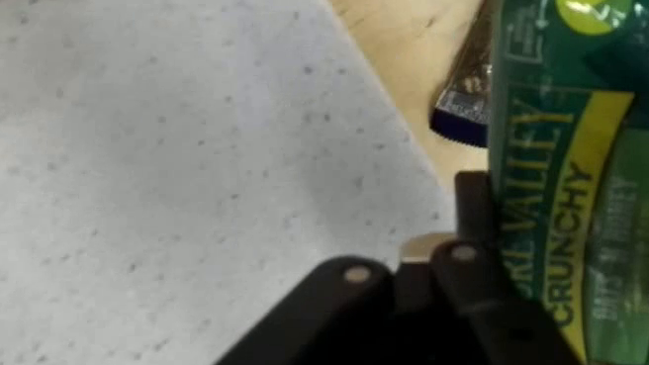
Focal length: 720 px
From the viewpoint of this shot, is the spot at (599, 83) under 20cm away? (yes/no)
Yes
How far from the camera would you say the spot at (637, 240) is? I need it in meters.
~0.139m
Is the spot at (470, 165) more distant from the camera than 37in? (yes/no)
No
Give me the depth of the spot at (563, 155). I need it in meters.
~0.136m
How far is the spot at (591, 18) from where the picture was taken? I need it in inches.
~4.8in
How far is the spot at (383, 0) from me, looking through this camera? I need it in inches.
~14.9in
